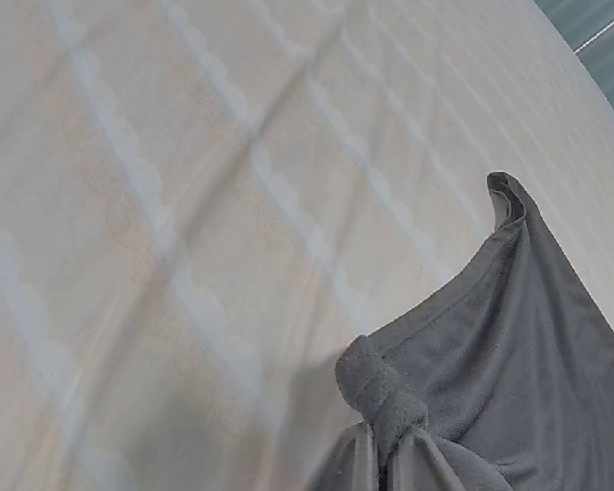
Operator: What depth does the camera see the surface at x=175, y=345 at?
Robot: I'd say 16.7 cm.
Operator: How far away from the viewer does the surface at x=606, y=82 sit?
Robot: Roughly 106.2 cm from the viewpoint.
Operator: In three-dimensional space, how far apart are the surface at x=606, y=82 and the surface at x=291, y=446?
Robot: About 159.7 cm.
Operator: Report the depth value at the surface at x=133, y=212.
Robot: That's 18.0 cm.
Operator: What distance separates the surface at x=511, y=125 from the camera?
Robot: Looks like 40.7 cm.
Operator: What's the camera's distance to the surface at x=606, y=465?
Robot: Estimated at 24.7 cm.
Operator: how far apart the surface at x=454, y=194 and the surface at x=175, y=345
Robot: 24.1 cm or so.
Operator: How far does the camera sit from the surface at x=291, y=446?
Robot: It's about 16.9 cm away.
